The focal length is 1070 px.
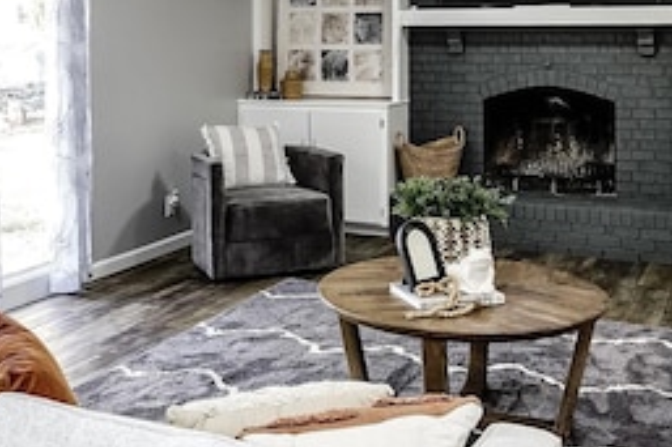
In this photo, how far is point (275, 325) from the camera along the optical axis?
16.6 feet

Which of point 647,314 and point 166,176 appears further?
point 166,176

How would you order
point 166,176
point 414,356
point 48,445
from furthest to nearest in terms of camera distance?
1. point 166,176
2. point 414,356
3. point 48,445

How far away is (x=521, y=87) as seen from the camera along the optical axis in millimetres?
7329

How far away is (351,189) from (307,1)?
143cm

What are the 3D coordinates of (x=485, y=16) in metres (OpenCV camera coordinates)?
(0.97, -1.35, 7.08)

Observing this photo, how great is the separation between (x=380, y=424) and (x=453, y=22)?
580 cm

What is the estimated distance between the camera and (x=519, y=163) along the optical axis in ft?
24.7

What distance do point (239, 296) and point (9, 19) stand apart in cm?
186

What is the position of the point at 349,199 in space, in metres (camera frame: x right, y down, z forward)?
(0.08, -0.16, 7.42)

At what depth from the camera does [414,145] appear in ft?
24.9

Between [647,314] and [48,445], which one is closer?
[48,445]

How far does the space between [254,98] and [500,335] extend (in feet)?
14.9

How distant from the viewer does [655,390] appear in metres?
4.11

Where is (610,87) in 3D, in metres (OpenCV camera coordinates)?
(1.78, -0.89, 7.08)

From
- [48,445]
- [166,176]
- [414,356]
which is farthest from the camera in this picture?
[166,176]

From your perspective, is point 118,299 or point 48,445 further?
point 118,299

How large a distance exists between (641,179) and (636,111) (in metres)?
0.44

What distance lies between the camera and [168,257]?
6688 mm

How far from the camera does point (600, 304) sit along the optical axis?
11.8 ft

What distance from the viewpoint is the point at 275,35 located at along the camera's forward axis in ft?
25.5

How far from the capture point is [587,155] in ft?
24.1

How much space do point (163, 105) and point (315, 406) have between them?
5.04 m
